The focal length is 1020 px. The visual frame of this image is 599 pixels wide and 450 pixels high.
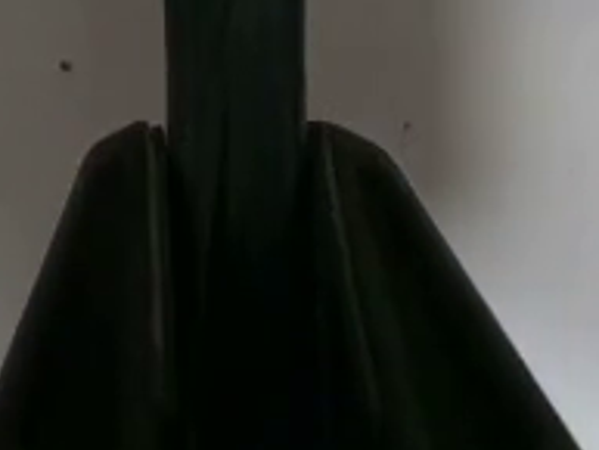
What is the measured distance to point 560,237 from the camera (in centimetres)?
16.8

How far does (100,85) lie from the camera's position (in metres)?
0.161

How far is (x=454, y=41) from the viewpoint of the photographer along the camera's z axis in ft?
0.533

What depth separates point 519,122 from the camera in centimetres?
16.6

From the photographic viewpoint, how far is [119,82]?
0.161m

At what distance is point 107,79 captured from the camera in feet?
0.526
